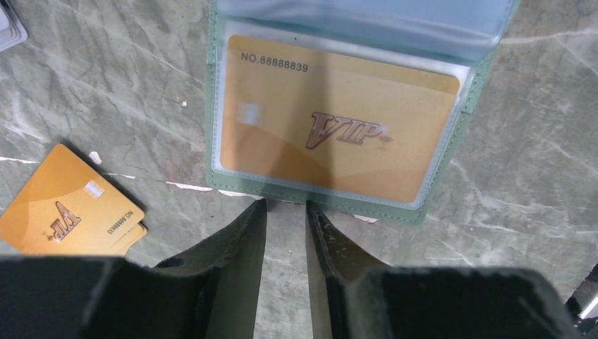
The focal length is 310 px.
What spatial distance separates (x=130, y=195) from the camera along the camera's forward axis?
0.162 meters

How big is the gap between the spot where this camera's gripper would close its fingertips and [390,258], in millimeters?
63

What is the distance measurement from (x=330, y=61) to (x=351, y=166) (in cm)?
4.3

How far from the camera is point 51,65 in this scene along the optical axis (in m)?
0.132

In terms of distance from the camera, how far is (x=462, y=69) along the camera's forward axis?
0.107 meters

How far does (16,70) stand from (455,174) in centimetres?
20.2

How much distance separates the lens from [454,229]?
0.149m

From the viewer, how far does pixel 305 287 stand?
0.180m

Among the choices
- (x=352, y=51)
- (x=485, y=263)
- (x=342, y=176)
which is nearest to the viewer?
(x=352, y=51)

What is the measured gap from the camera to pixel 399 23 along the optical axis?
0.328 ft

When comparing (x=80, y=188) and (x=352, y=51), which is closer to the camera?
(x=352, y=51)

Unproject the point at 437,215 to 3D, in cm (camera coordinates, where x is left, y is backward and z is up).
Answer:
(-6.7, -14.6, -2.1)

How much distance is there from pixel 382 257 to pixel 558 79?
108 mm

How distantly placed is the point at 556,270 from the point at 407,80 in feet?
0.431

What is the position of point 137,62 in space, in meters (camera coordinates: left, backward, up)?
(0.068, -0.127, 0.046)

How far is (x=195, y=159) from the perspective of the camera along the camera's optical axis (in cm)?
14.7

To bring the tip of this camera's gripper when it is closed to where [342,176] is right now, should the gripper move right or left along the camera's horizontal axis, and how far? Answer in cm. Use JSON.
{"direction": "right", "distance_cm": 2.5}

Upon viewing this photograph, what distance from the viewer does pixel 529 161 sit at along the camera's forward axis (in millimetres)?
128

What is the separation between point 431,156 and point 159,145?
0.123m

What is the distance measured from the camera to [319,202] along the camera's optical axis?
0.464 ft

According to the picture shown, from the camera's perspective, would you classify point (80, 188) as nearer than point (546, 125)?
No

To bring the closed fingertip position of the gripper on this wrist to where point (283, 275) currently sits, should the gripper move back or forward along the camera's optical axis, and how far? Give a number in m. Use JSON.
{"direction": "forward", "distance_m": 0.028}

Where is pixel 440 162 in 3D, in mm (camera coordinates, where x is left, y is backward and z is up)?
(-59, -126, 4)

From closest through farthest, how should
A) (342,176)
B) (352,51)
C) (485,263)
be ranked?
(352,51)
(342,176)
(485,263)

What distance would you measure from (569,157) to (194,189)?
0.169 meters

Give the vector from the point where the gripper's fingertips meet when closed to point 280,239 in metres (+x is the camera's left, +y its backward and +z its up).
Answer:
(0.004, -0.015, -0.019)

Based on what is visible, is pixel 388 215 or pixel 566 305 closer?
pixel 388 215
